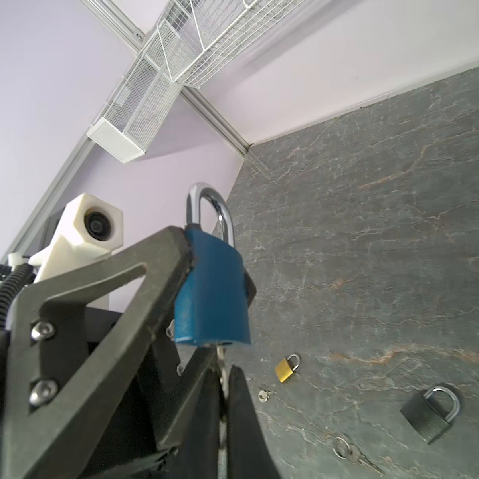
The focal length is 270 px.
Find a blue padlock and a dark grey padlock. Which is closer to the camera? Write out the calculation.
Blue padlock: at (211, 300), depth ≈ 8.9 cm
Dark grey padlock: at (419, 411), depth ≈ 27.2 cm
Compare the depths: 8.9 < 27.2
Answer: blue padlock
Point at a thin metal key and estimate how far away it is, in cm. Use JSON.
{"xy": [355, 458], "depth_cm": 30.1}
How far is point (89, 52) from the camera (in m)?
0.649
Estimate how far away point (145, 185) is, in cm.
72.2
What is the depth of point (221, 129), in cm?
84.5
